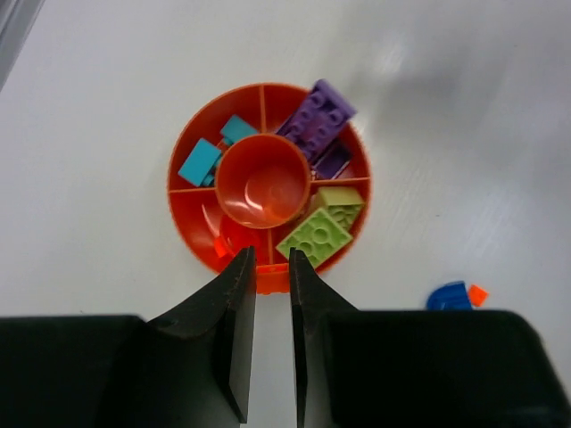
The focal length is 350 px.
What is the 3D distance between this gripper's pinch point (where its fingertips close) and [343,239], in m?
0.11

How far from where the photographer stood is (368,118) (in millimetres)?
339

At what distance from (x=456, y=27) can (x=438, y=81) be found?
0.06m

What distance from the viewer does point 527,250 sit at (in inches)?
12.81

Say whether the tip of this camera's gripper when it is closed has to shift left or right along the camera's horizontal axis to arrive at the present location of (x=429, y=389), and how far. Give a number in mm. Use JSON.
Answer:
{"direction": "right", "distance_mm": 19}

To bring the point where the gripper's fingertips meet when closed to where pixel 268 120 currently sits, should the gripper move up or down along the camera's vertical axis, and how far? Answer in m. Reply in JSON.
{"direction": "up", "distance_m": 0.094}

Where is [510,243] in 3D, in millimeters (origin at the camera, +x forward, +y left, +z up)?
(327, -209, -28)

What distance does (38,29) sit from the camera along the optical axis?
14.43 inches

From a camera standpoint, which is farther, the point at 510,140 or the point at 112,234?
the point at 112,234

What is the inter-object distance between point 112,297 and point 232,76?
25.5 cm

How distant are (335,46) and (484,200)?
0.676 ft

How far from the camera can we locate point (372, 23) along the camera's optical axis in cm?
34.1

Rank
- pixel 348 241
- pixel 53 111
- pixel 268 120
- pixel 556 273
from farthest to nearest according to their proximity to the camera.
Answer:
pixel 53 111
pixel 556 273
pixel 268 120
pixel 348 241

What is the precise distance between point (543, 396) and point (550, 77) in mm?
400

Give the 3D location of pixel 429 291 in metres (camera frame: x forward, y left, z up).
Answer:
(0.331, -0.134, -0.073)

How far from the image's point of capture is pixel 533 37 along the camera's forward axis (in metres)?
0.33

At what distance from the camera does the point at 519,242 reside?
0.33 meters

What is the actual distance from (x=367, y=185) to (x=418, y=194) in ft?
0.36

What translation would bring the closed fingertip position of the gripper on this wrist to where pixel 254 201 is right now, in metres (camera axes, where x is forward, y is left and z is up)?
(0.167, 0.024, 0.030)

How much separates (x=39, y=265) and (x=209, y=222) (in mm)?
213

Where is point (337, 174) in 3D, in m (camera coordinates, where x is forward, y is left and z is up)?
(0.271, -0.038, 0.031)

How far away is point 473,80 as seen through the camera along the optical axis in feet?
1.09

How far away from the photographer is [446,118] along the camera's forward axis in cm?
33.3

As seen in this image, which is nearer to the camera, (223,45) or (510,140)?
(510,140)

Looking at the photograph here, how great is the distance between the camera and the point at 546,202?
1.066 feet

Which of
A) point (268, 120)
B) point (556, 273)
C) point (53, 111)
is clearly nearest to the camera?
point (268, 120)
